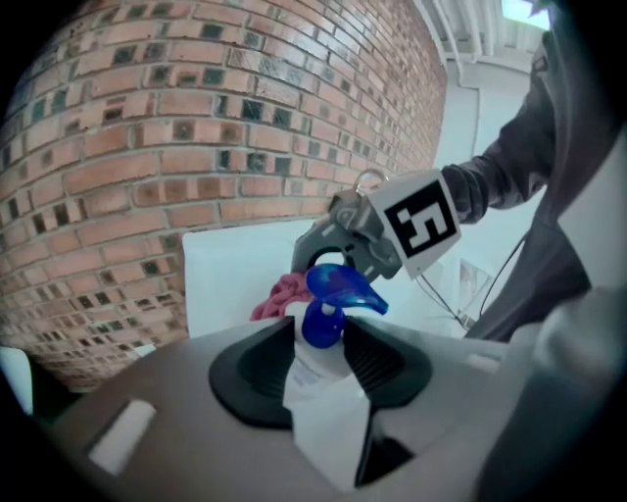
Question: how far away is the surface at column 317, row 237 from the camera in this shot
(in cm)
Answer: 15.0 cm.

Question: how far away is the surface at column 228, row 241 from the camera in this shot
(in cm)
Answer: 34.0 cm.

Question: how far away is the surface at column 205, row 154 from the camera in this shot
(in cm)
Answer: 24.1 cm.

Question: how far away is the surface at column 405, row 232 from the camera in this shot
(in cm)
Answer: 11.3 cm.

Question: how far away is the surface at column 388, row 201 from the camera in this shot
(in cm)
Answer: 10.8 cm.

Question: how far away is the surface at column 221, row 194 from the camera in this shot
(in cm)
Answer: 30.8 cm.

